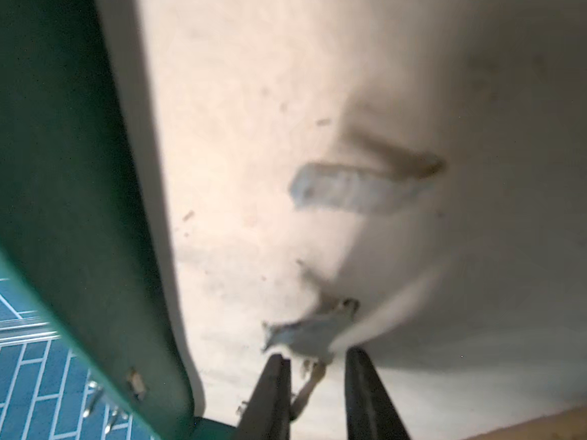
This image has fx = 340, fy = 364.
Report the horizontal and vertical correction that brings the gripper in line with the small pale blurred scrap near (313, 333). Correction is 0.000m right and 0.015m up.
